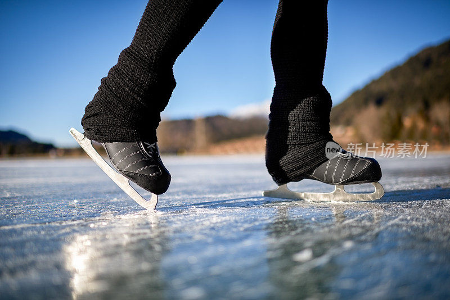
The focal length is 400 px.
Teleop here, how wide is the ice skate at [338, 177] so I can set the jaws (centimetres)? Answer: 11.1 centimetres
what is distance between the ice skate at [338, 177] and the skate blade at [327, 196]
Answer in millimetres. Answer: 52 millimetres
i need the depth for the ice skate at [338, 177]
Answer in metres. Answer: 0.908 metres
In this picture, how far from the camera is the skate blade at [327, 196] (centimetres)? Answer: 92.2 centimetres
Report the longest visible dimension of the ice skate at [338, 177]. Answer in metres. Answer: 0.274 metres
